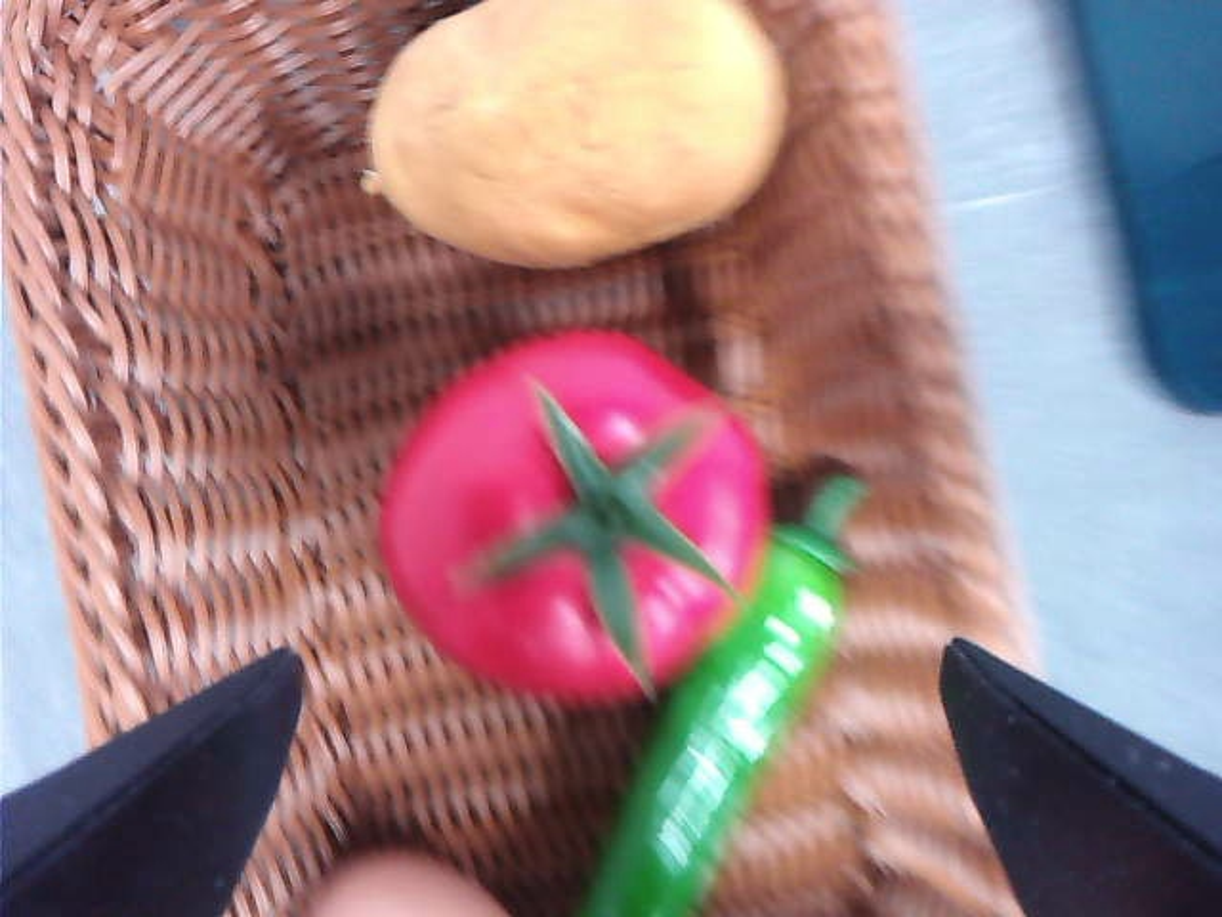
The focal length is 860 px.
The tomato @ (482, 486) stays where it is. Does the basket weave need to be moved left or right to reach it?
Right
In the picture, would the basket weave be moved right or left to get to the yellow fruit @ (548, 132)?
Right
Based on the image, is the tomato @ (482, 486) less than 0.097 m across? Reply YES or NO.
YES
